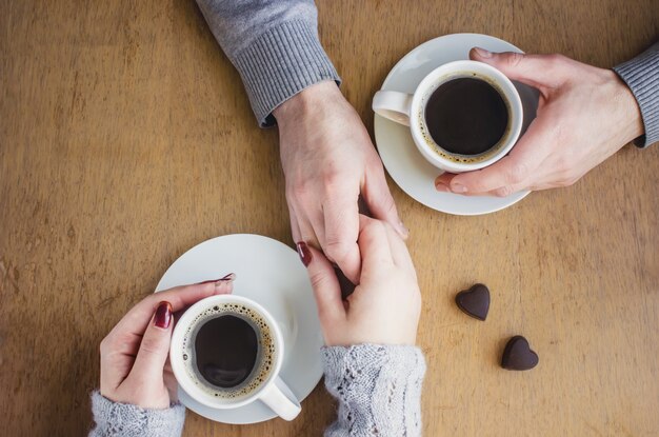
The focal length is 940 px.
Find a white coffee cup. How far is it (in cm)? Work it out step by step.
Location: (417, 114)
Endpoints: (373, 107), (522, 120)
Span in pixels = √((522 − 373)² + (120 − 107)²) = 150 px
Real span ≈ 11.2 cm
Distance from the camera = focal length × real span / span in pixels = 940 × 11.2 / 150 = 70.2 cm
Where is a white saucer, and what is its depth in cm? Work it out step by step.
Location: (270, 291)
Endpoints: (232, 236), (303, 406)
Span in pixels = √((303 − 232)² + (406 − 236)²) = 184 px
Real span ≈ 14.2 cm
Distance from the camera = focal length × real span / span in pixels = 940 × 14.2 / 184 = 72.5 cm
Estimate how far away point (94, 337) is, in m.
0.745
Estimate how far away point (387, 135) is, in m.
0.740
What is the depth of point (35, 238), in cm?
75.4
